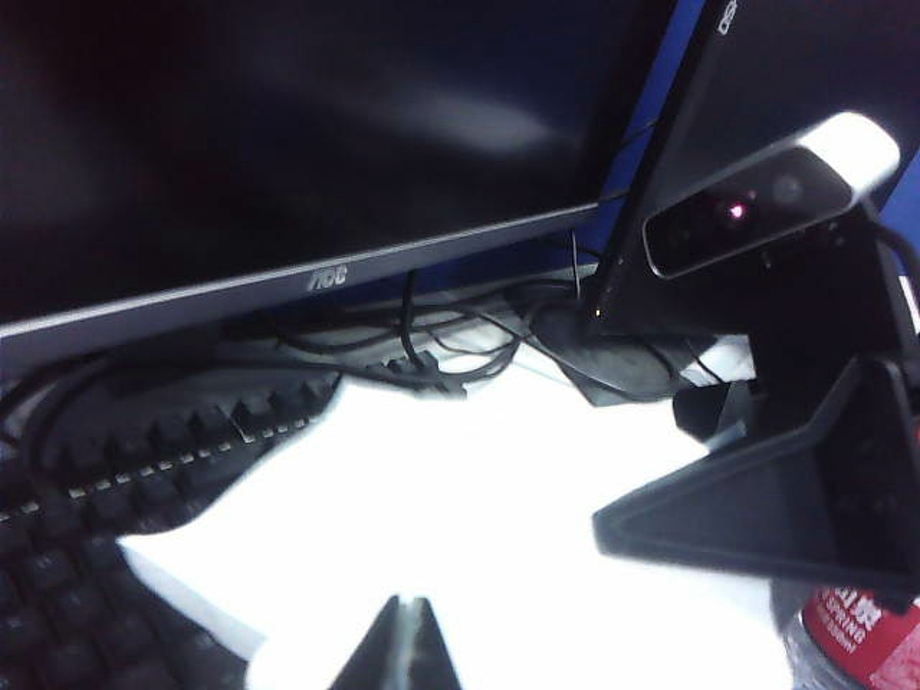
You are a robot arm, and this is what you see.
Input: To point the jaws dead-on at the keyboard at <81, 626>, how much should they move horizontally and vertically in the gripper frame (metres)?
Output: 0.131 metres left / 0.121 metres down
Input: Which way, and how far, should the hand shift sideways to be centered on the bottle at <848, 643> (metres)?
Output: 0.190 metres right
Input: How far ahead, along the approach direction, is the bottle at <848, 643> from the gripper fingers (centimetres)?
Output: 14.4 centimetres
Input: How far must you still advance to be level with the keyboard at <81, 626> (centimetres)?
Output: 9.0 centimetres
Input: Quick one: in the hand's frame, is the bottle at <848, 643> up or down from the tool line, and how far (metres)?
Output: 0.200 metres down
